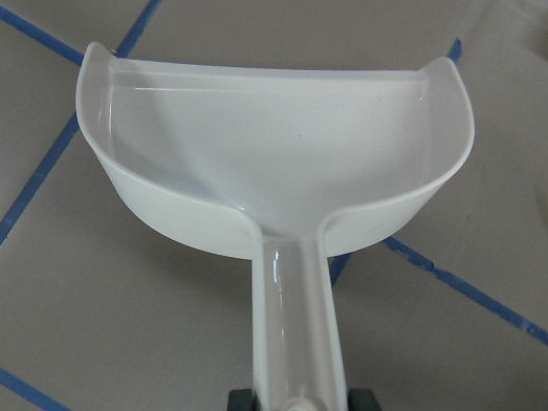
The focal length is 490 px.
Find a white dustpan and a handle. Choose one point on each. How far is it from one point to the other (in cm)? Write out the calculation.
White dustpan: at (284, 170), depth ≈ 29.2 cm
Handle: at (303, 298), depth ≈ 18.2 cm
Offset across the image ≈ 6.6 cm
Depth offset = 29.2 - 18.2 = 11.0 cm
Distance = sqrt(offset across the image^2 + depth offset^2) = sqrt(6.6^2 + 11.0^2) = 12.8 cm
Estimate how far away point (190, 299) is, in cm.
38.1
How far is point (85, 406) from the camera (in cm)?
36.9
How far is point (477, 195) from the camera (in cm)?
40.4
